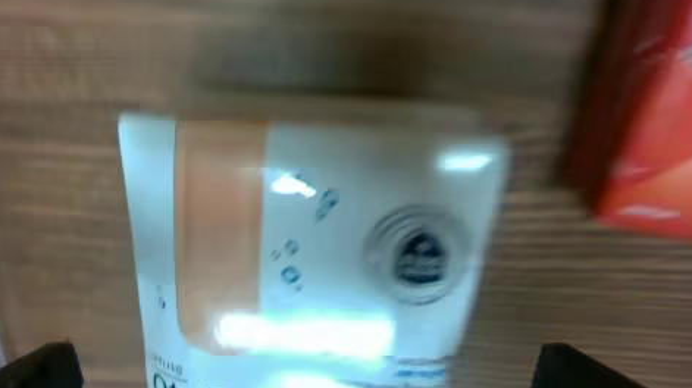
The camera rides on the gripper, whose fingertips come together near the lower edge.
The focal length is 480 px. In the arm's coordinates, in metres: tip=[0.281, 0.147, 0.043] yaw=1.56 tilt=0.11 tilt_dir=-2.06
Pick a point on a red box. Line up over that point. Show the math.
Red box: pixel (672, 159)
Spot straight below the gripper: (303, 340)
Offset right in the picture ≈ 0.072 m
Offset up in the picture ≈ 0.040 m
Picture right, in the arm's axes = (cos(yaw), sin(yaw)) = (cos(1.56), sin(1.56)) = (0.011, 1.000)
Picture up, in the arm's axes = (-sin(yaw), cos(yaw)) = (-1.000, 0.011)
Move = offset right · picture right + offset up · picture up = 0.072 · (0.011, 1.000) + 0.040 · (-1.000, 0.011) = (-0.039, 0.072) m
Goal = tip + move = (0.281, 0.147) + (-0.039, 0.072) = (0.242, 0.219) m
Length of the move = √((-0.039)² + 0.072²) = 0.082 m
Lined up already (within 0.02 m)? 0.082 ≥ 0.02, so no
